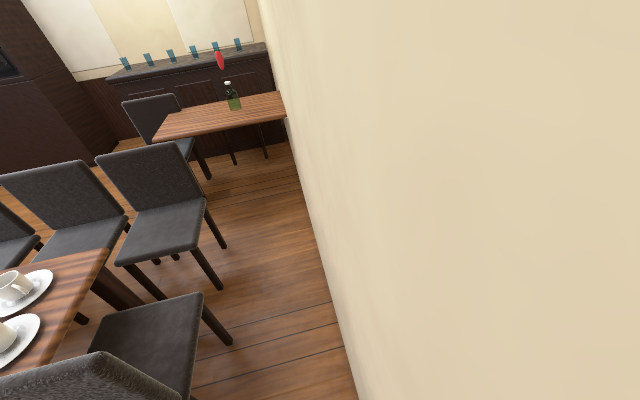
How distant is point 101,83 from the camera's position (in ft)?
11.160

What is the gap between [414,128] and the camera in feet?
0.473

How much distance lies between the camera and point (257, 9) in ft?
10.824

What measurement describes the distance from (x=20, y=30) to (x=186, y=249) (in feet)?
11.011

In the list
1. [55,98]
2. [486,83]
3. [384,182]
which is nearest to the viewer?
[486,83]

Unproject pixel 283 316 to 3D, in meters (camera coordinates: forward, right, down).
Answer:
(1.527, -0.217, 0.692)

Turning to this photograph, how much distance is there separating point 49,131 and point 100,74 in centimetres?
97.7

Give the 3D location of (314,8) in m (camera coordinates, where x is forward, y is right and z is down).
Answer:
(0.313, -0.007, -0.233)

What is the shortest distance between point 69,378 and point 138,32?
3991mm

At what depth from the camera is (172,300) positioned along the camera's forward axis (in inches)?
44.73

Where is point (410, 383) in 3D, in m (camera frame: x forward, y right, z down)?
(0.271, 0.095, 0.194)

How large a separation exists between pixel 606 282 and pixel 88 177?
1.945m

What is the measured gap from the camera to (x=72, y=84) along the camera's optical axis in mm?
3180

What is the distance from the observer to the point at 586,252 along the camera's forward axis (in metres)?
0.070

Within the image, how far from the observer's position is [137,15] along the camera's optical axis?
3094mm

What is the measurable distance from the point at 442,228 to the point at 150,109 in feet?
8.929

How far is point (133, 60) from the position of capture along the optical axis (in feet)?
11.006

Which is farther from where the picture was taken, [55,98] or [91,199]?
[55,98]

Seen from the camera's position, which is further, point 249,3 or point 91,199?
point 249,3

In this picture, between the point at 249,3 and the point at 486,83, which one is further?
the point at 249,3

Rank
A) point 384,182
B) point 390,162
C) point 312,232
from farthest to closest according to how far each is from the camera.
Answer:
point 312,232 > point 384,182 > point 390,162

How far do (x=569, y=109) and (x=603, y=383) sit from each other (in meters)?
0.078

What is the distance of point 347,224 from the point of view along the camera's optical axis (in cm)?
43.0
